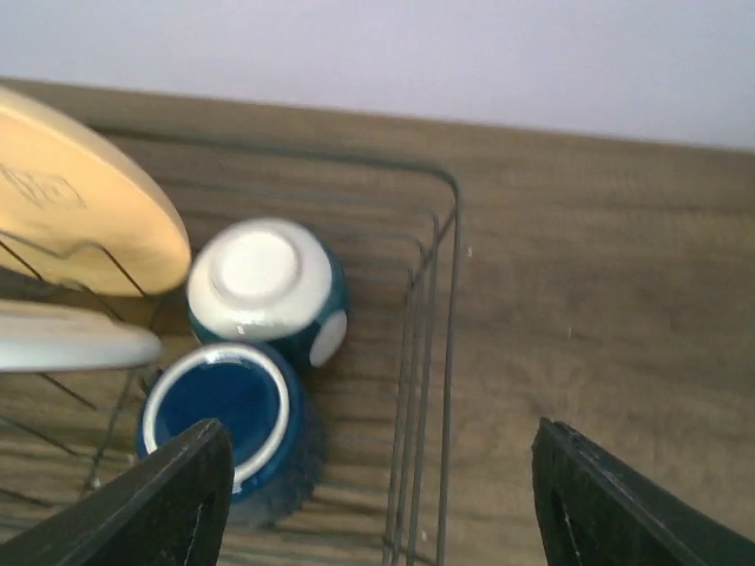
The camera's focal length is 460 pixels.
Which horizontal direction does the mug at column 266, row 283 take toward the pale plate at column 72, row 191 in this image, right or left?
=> Left
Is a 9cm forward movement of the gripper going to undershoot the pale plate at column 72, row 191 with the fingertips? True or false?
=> True
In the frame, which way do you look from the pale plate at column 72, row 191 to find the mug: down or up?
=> Down
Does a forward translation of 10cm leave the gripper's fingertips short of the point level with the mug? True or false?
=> True
